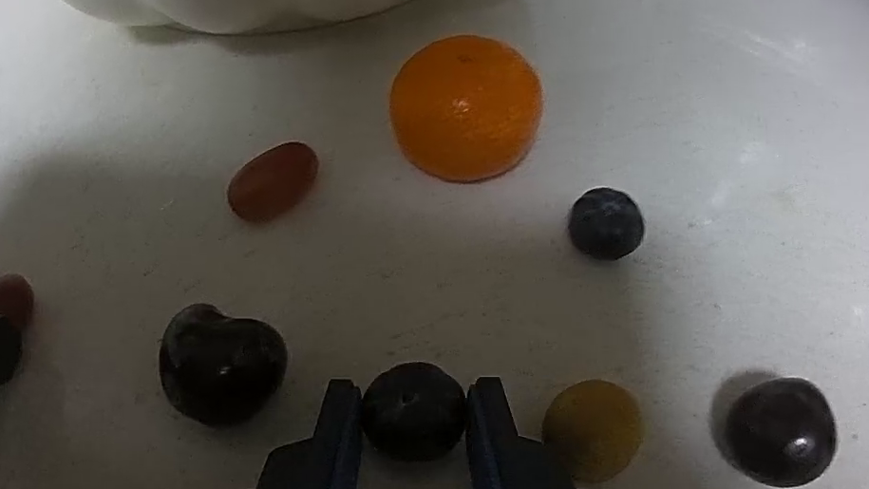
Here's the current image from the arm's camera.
Rotate the picture 270 degrees clockwise. Does the orange round fruit at 464,101 end up below or above the round dark fruit at 222,366? above
With x growing to the right, is centre_x minus the round dark fruit at 222,366's x less than zero? no
After mirroring the image left-to-right, which would appear higher, the round dark fruit at 222,366 or the orange round fruit at 464,101? the orange round fruit
Scanning the photo from top to bottom, which of the round dark fruit at 222,366 or the orange round fruit at 464,101 would you reach first? the orange round fruit
